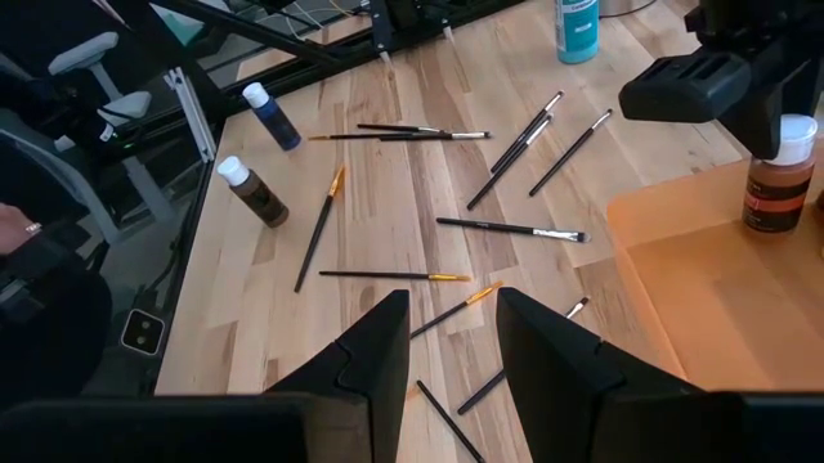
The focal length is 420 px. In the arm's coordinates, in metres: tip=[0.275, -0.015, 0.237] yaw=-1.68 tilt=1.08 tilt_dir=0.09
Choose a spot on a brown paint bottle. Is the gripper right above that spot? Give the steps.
Brown paint bottle: pixel (777, 174)
Where the gripper would land: below the image
Gap right in the image ≈ 0.182 m
Gap up in the image ≈ 0.154 m
Image right, in the arm's axes = (cos(yaw), sin(yaw)) = (cos(-1.68), sin(-1.68)) = (-0.109, -0.994)
Image up, in the arm's axes = (-sin(yaw), cos(yaw)) = (0.994, -0.109)
Move = gap right * image right + gap up * image up = 0.182 * (-0.109, -0.994) + 0.154 * (0.994, -0.109) = (0.133, -0.198) m
Goal = tip + move = (0.275, -0.015) + (0.133, -0.198) = (0.408, -0.213) m
Distance to move = sqrt(0.133^2 + (-0.198)^2) = 0.239 m
Lined up (within 0.02 m)? 0.239 >= 0.02, so no
